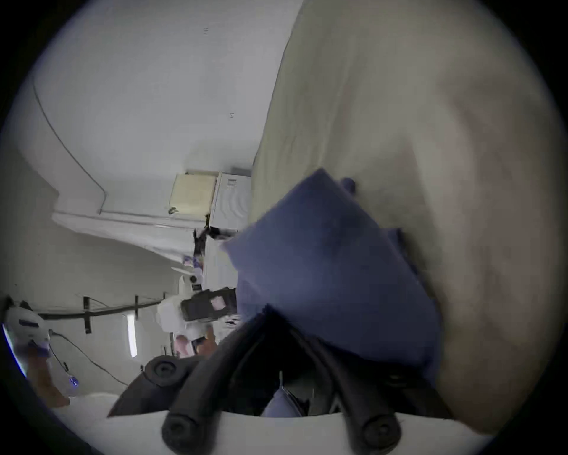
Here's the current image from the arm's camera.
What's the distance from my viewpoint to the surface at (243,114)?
100.8 cm
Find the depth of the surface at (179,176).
152.5 cm
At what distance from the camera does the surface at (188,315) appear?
23.6 cm
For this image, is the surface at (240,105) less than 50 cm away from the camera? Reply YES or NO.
NO
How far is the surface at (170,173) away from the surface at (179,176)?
19.6 cm
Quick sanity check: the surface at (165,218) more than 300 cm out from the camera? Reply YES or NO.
NO
